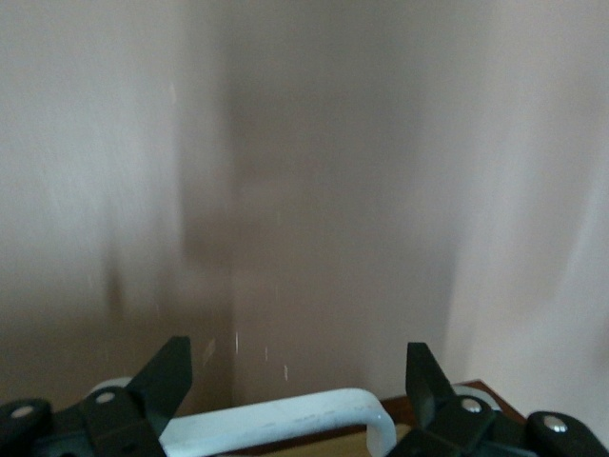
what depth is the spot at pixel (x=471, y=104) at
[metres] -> 0.280 metres
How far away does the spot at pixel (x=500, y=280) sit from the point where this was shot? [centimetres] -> 33.5 centimetres
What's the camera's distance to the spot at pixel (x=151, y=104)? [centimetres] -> 22.4 centimetres
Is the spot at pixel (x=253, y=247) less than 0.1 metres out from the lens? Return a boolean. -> false
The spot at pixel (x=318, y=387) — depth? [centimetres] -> 31.2 centimetres
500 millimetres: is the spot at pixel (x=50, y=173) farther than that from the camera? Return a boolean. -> false
